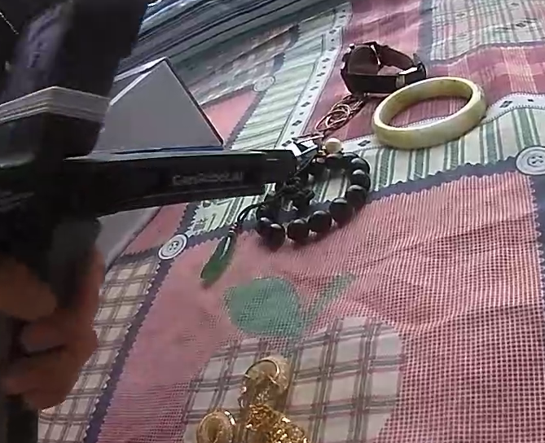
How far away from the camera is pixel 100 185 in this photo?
0.17m

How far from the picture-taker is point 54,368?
184 mm

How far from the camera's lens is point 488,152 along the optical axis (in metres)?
0.26

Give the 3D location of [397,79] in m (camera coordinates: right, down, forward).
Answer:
(0.087, -0.110, 0.356)

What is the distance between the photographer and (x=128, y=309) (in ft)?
1.08

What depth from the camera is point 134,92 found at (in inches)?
15.39

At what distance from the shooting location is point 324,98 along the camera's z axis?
0.43m

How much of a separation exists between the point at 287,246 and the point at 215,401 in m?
0.10

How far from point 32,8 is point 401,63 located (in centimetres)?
84.2

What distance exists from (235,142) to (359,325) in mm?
264

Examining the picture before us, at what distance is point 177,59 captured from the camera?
2.446 feet

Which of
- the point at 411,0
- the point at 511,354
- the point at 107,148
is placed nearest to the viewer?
the point at 511,354

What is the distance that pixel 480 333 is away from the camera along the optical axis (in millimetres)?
176

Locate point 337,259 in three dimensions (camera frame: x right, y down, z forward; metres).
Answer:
(0.033, 0.019, 0.256)

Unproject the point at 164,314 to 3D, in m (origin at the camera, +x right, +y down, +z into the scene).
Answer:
(-0.067, 0.055, 0.301)

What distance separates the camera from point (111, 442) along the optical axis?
0.791ft

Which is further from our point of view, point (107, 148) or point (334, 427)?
point (107, 148)

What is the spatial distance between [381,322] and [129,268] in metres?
0.22

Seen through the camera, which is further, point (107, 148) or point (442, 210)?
point (107, 148)

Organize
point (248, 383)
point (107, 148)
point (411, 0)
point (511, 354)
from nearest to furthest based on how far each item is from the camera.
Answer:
point (511, 354)
point (248, 383)
point (107, 148)
point (411, 0)

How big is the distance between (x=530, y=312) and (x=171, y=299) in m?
0.21

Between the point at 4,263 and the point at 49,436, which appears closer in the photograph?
the point at 4,263

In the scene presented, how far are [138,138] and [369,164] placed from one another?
0.633 ft
